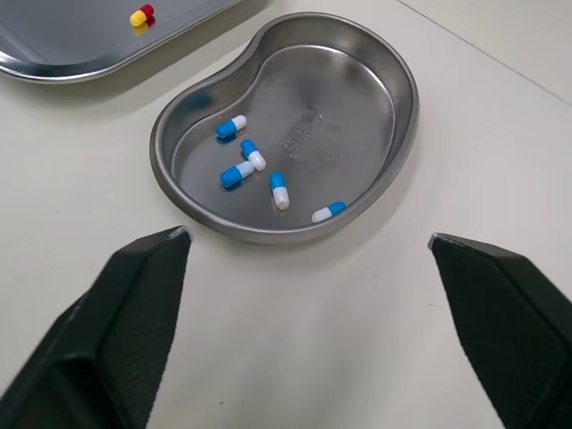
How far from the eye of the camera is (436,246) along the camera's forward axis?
0.101 metres

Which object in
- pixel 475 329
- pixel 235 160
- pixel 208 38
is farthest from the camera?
pixel 208 38

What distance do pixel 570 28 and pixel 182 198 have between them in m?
0.381

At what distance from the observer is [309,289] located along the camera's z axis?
167mm

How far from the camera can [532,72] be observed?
0.274 metres

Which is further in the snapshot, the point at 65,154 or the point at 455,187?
the point at 455,187

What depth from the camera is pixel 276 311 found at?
16.1 centimetres

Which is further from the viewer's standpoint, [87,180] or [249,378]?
[87,180]

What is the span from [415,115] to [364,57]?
0.064 m

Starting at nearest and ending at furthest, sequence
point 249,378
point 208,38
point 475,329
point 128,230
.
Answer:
point 475,329, point 249,378, point 128,230, point 208,38

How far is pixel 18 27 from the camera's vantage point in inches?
8.34

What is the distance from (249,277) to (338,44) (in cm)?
17.3

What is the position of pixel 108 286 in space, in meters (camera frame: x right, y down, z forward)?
(-0.033, 0.013, 0.065)

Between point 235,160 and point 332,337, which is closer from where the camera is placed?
point 332,337

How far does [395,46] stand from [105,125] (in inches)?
8.32

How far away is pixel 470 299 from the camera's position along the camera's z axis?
0.268ft

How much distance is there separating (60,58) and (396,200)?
0.217m

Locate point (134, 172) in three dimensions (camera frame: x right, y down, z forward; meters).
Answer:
(-0.080, -0.025, 0.183)

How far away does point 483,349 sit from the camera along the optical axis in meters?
0.076

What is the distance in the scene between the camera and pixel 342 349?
157 mm

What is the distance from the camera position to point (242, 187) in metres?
0.189

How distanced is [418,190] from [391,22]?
0.156 meters

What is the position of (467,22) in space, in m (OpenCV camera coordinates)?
(0.155, -0.167, 0.291)
